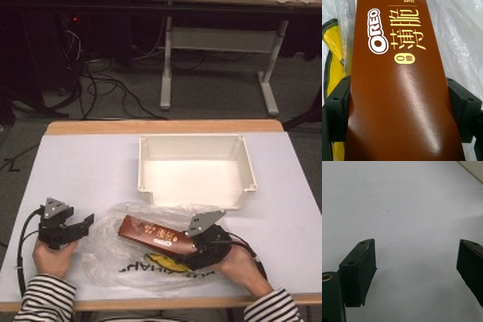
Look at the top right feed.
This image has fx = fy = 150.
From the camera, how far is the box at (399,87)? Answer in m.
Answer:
~0.082 m
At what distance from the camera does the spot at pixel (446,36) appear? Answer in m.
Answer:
~0.170 m
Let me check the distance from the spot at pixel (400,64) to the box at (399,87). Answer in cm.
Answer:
~1.5 cm
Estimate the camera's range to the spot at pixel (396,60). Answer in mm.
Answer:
~89 mm
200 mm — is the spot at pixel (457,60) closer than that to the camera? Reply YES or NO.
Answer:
YES
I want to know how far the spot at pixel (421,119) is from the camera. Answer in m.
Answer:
~0.076 m
